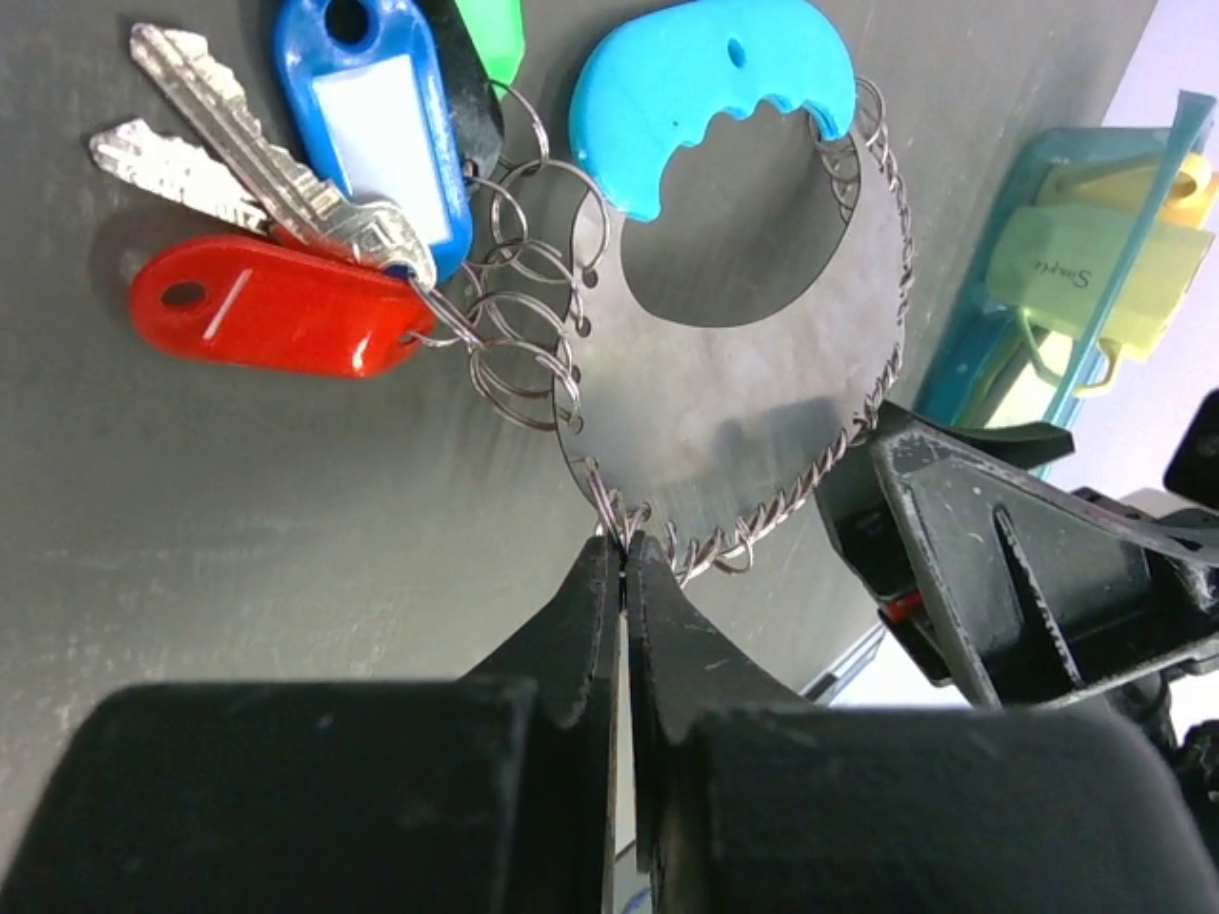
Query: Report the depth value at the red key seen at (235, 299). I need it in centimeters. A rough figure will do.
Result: I'd estimate 10 cm.
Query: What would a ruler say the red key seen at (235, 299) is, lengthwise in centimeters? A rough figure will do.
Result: Somewhere around 5 cm.
